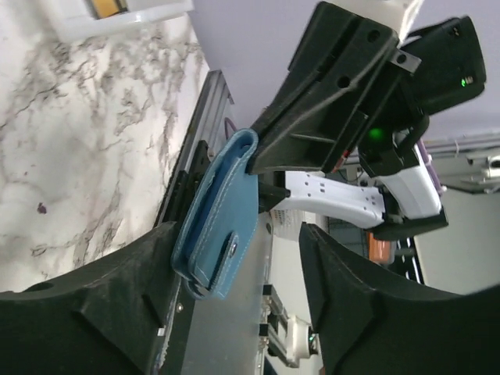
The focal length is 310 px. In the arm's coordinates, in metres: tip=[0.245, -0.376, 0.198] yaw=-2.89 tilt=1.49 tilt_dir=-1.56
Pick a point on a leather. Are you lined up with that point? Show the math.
Leather: at (219, 226)
Spot straight below the gripper: (223, 231)
Offset right in the image ≈ -0.005 m
Offset up in the image ≈ 0.001 m
Image right, in the arm's axes = (cos(yaw), sin(yaw)) = (cos(-2.89), sin(-2.89)) = (-0.969, -0.249)
Image up, in the arm's axes = (-sin(yaw), cos(yaw)) = (0.249, -0.969)
Move = offset right * image right + offset up * image up = -0.005 * (-0.969, -0.249) + 0.001 * (0.249, -0.969) = (0.005, 0.000) m
New position = tip + move = (0.245, -0.376) + (0.005, 0.000) = (0.250, -0.376) m
Distance to move = sqrt(0.005^2 + 0.000^2) = 0.005 m
Lined up (within 0.02 m)? 0.005 < 0.02, so yes
